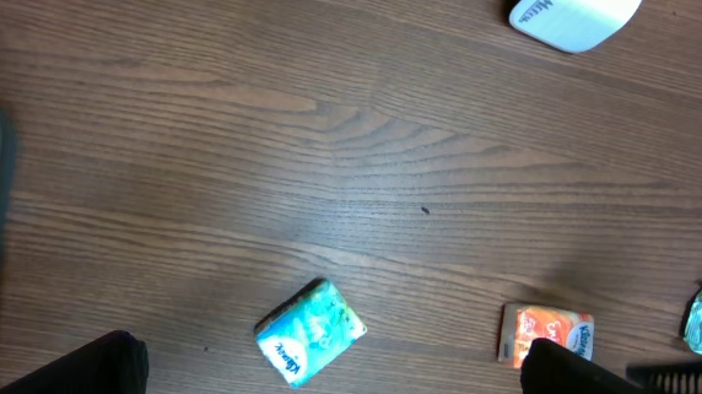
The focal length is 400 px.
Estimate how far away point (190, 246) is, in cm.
32.3
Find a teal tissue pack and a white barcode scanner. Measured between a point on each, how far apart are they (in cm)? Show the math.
Teal tissue pack: pixel (308, 332), depth ≈ 31.0 cm
White barcode scanner: pixel (567, 19), depth ≈ 34.4 cm
Difference in the image plane ≈ 34.4 cm
Depth difference = 34.4 - 31.0 = 3.4 cm
Total distance = √(difference in the image plane² + depth difference²) = √(34.4² + 3.4²) = 34.6 cm
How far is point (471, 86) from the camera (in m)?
0.368
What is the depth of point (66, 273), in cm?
30.7
